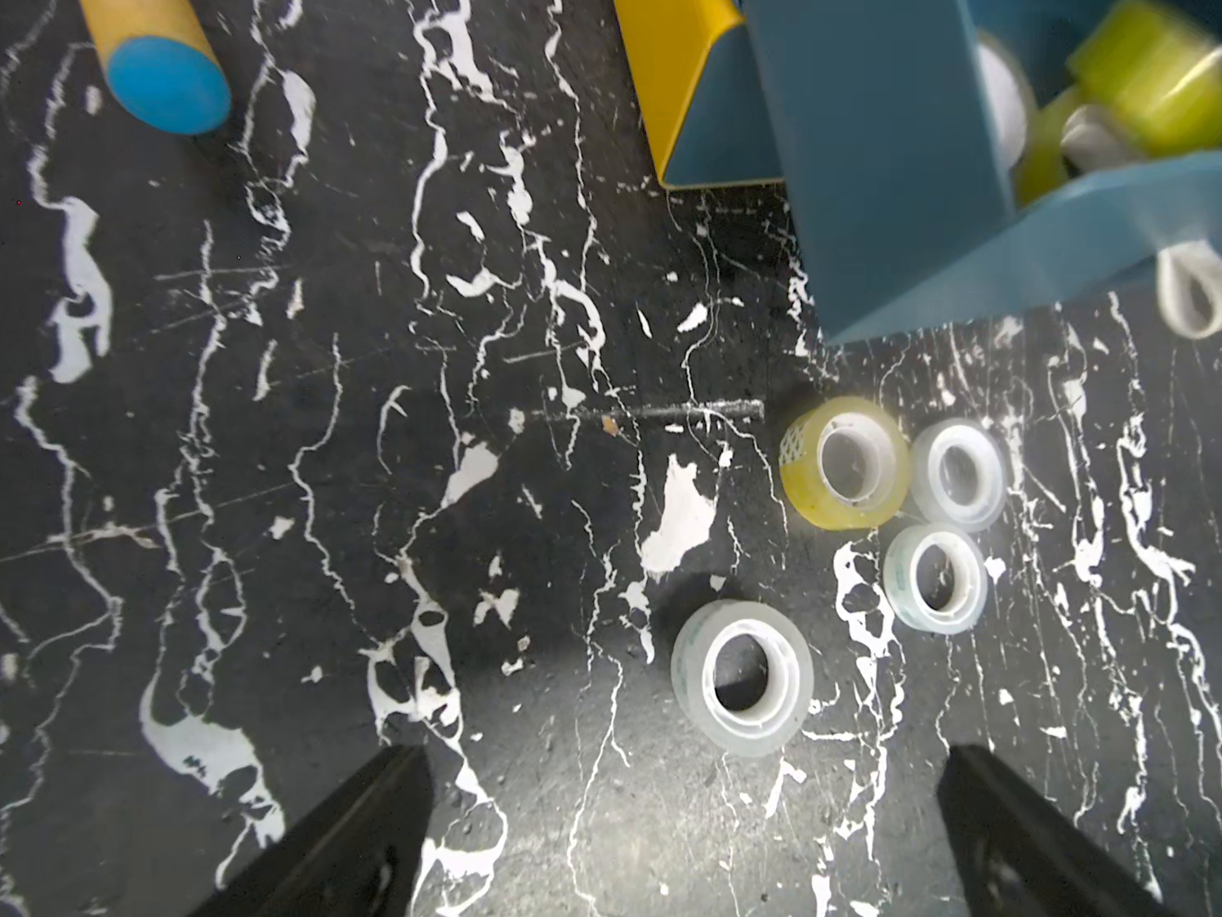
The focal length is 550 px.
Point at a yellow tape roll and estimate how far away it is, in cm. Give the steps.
Position in the image: (851, 420)
Edge pixels: (814, 410), (878, 526)
Size in the image = sqrt((878 - 814)^2 + (526 - 410)^2) = 132 px
Physical size: about 4.7 cm
Distance = focal length * physical size / size in the image = 550 * 4.7 / 132 = 19.6 cm
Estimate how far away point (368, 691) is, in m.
0.165
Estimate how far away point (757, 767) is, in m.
0.197
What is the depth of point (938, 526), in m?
0.223
